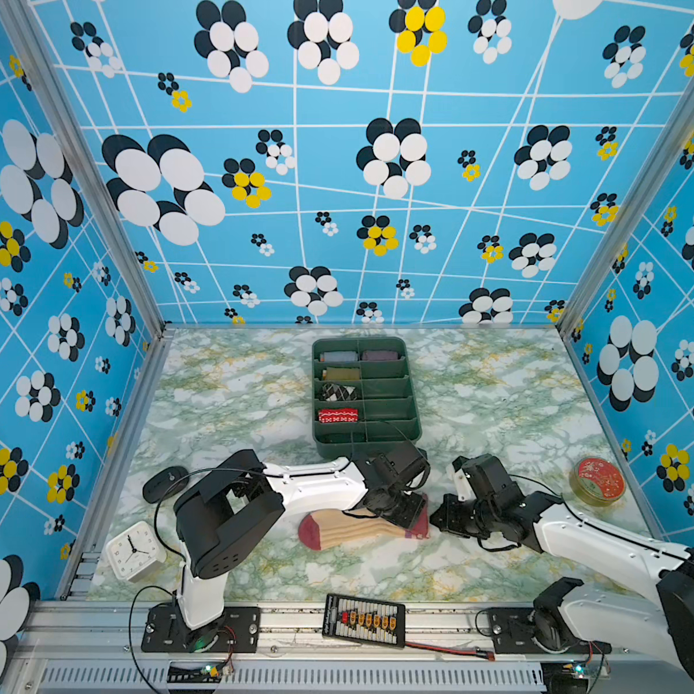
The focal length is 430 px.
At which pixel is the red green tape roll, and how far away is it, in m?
(601, 477), 0.895 m
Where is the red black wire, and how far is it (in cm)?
(417, 646), 73.0 cm
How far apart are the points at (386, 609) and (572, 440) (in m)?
0.582
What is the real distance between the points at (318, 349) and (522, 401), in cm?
52.8
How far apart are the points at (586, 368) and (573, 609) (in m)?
0.734
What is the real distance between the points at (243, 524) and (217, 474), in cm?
7.1
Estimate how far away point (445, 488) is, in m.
0.915
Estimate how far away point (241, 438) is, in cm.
100.4
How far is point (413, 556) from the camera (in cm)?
83.6
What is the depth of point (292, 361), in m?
1.150
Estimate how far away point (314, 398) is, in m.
0.980
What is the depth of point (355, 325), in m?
1.276
